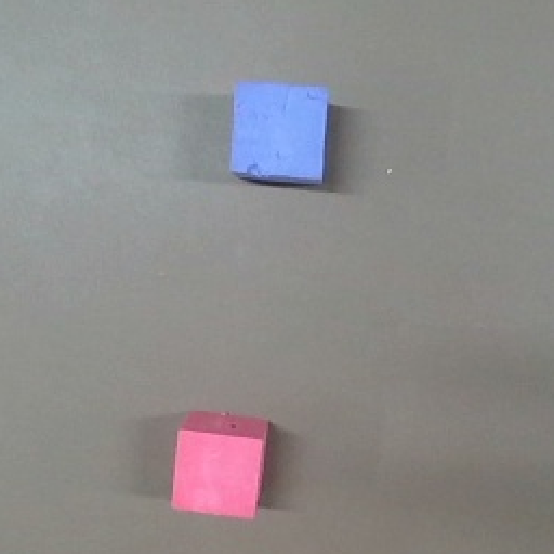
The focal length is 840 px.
Which way, up or down in the image, would the pinkish-red cube @ 217,468 have to slide to end up at the purple-blue cube @ 282,133?
=> up
Looking at the gripper camera image, is the purple-blue cube @ 282,133 narrower than 3 centimetres?
=> no
